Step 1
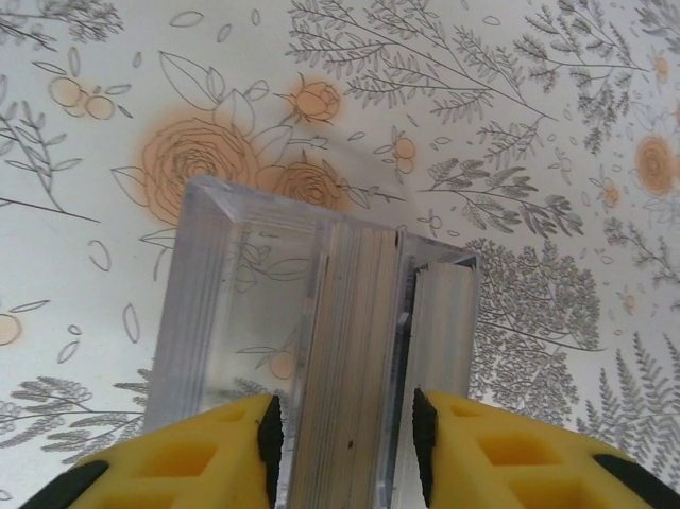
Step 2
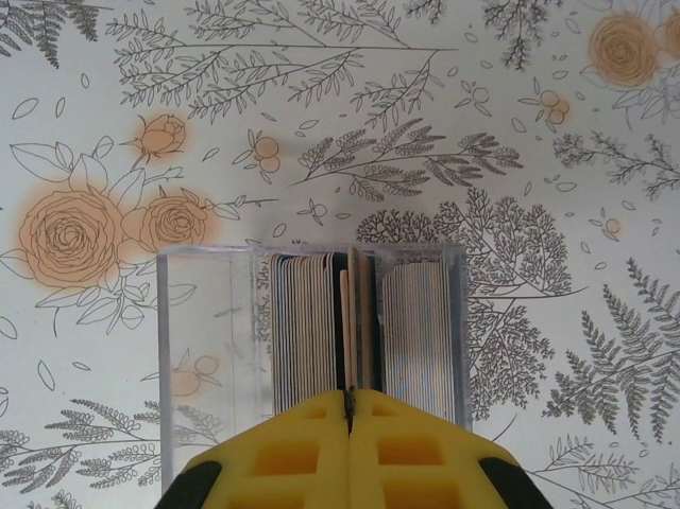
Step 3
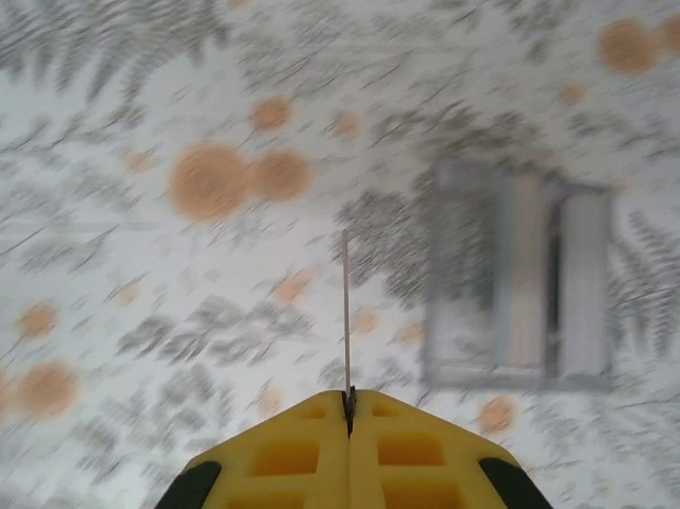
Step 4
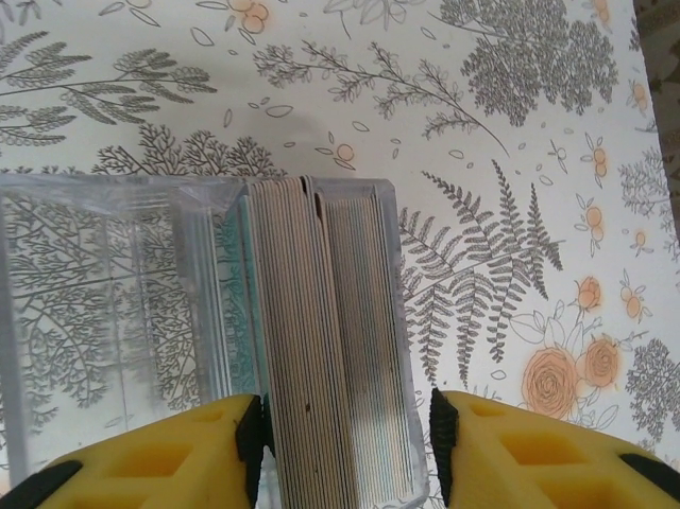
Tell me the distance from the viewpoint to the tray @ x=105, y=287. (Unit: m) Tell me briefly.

Depth: 0.139 metres.

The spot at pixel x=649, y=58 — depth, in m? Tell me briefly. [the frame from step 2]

0.218 metres or so.

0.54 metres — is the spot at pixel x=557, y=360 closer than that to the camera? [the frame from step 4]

Yes

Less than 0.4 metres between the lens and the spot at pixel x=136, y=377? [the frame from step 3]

Yes

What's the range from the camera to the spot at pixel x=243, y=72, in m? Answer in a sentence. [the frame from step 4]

The depth is 0.162 metres.

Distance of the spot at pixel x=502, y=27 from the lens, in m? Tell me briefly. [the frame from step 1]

Close to 0.218 metres.

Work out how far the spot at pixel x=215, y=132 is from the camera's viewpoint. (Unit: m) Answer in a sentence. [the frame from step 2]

I'd say 0.183 metres.

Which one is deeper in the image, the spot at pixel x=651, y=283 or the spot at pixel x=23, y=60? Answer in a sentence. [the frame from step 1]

The spot at pixel x=651, y=283 is further.

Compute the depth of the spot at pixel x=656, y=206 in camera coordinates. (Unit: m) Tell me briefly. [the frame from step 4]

Roughly 0.261 metres from the viewpoint.

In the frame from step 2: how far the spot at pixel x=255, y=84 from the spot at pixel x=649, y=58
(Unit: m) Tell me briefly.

About 0.207 metres, straight-line.

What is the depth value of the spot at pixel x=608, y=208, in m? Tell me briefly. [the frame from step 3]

0.257 metres, roughly.

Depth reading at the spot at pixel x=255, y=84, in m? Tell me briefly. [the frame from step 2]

0.187 metres, roughly.

